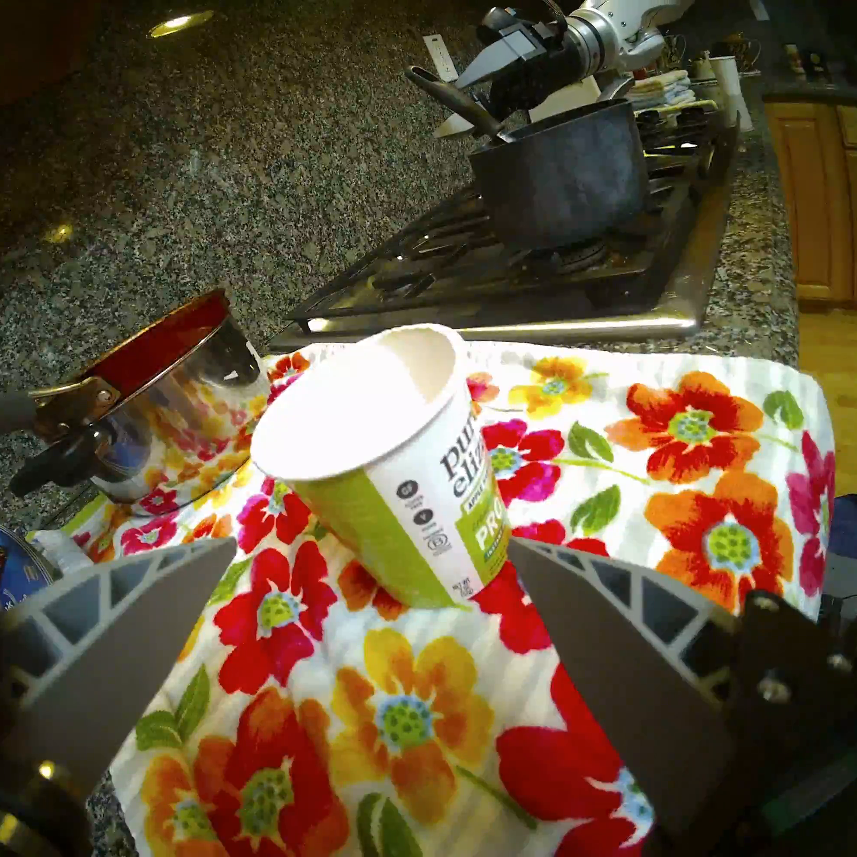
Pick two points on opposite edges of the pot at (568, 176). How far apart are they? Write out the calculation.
Real size ~ 13.7 cm
Edge pixels: (485, 205), (643, 153)
Apparent size = sqrt((643 - 485)**2 + (205 - 153)**2) = 166 px
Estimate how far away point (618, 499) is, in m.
0.172
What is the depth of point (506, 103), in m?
0.396
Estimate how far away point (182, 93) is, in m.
0.512
